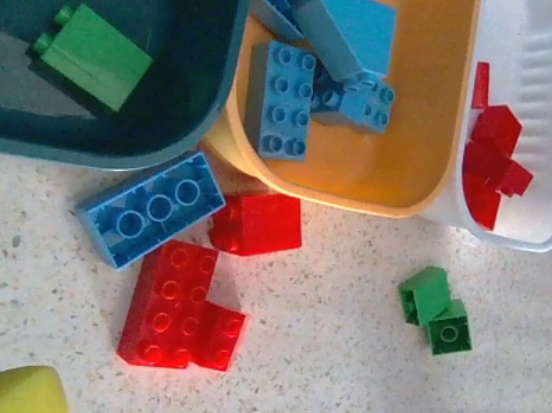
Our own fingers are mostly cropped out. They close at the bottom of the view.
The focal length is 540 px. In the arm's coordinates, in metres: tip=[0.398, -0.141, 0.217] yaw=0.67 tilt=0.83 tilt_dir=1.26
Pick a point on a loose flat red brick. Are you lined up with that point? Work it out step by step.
Loose flat red brick: pixel (177, 310)
Spot straight below the gripper: (34, 256)
Gap right in the image ~ 0.060 m
Gap up in the image ~ -0.031 m
Image right, in the arm's axes = (cos(yaw), sin(yaw)) = (cos(0.67), sin(0.67)) = (0.784, 0.621)
Image up, in the arm's axes = (-sin(yaw), cos(yaw)) = (-0.621, 0.784)
Move = gap right * image right + gap up * image up = 0.060 * (0.784, 0.621) + (-0.031) * (-0.621, 0.784) = (0.066, 0.013) m
Target = tip + move = (0.398, -0.141) + (0.066, 0.013) = (0.464, -0.128) m
Length of the move = sqrt(0.066**2 + 0.013**2) = 0.067 m
Lined up (within 0.02 m)? 0.067 >= 0.02, so no
